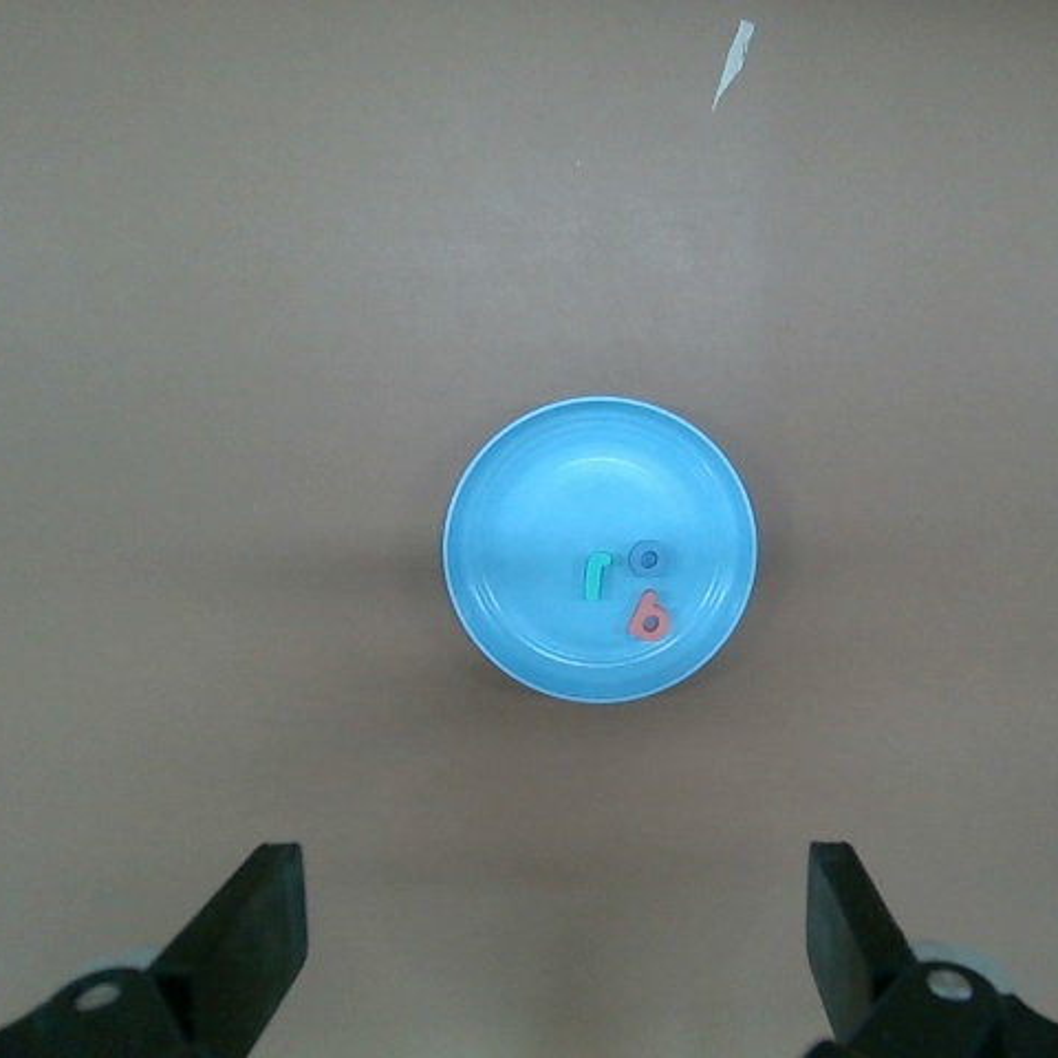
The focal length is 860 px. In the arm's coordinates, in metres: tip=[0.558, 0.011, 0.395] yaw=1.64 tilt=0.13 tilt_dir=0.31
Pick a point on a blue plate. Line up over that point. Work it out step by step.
Blue plate: at (598, 527)
Going straight down, the gripper lands at: (577, 505)
Error right in the image ≈ 0.013 m
Error up in the image ≈ -0.015 m
Image right, in the arm's axes = (cos(yaw), sin(yaw)) = (cos(1.64), sin(1.64)) = (-0.069, 0.998)
Image up, in the arm's axes = (-sin(yaw), cos(yaw)) = (-0.998, -0.069)
Move = error right · image right + error up · image up = 0.013 · (-0.069, 0.998) + (-0.015) · (-0.998, -0.069) = (0.014, 0.014) m
Goal = tip + move = (0.558, 0.011) + (0.014, 0.014) = (0.572, 0.025) m
Length of the move = √(0.014² + 0.014²) = 0.01980 m
Lined up already (within 0.02 m)? 0.01980 < 0.02, so yes
